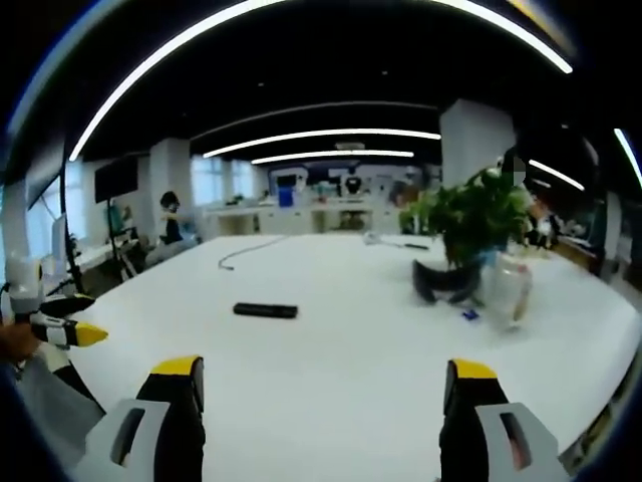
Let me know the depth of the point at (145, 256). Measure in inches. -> 70.3 inches
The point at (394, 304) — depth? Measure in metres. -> 0.464 metres
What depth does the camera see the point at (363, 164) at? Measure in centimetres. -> 389.6 centimetres
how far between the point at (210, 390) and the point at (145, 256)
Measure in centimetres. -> 240.9 centimetres
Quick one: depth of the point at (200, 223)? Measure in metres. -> 2.723 metres
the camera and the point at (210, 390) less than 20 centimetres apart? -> No
